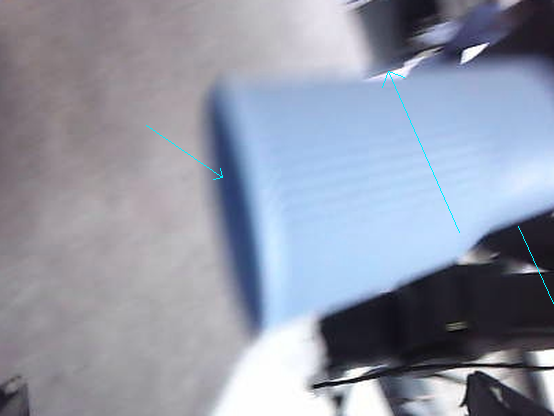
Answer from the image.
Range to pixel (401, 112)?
The distance between the lens and pixel (401, 112) is 14.7 cm.

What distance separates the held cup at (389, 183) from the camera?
The held cup at (389, 183) lies at roughly 14.0 cm from the camera.

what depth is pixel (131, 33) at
Pixel (131, 33) appears at a camera distance of 39.8 cm.

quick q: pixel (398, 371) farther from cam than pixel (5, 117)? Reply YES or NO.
YES

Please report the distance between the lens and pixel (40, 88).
The camera sees pixel (40, 88) at a depth of 31.5 cm.

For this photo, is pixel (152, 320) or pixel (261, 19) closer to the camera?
Checking pixel (152, 320) against pixel (261, 19), the one with less depth is pixel (152, 320).

